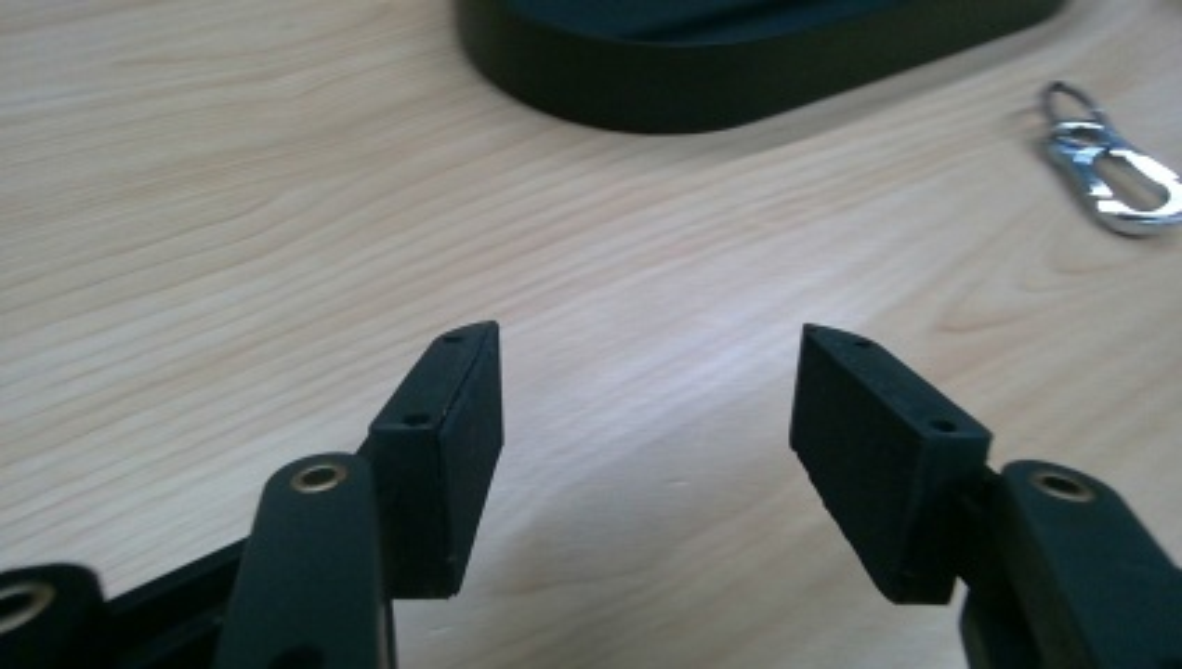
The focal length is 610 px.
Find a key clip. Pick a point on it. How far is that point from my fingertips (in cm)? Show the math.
Where the fingertips would meet: at (646, 369), depth ≈ 11.2 cm
Key clip: at (1085, 143), depth ≈ 19.4 cm
Forward = object depth − fingertip depth = 19.4 − 11.2 = 8.2 cm
Right of the fingertips ≈ 15.0 cm
Down from the fingertips ≈ -6.8 cm
Distance = √(forward² + right² + down²) = √(8.2² + 15.0² + (-6.8)²) = 18.4 cm
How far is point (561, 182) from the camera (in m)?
0.185
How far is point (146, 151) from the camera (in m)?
0.187
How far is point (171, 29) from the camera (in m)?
0.226
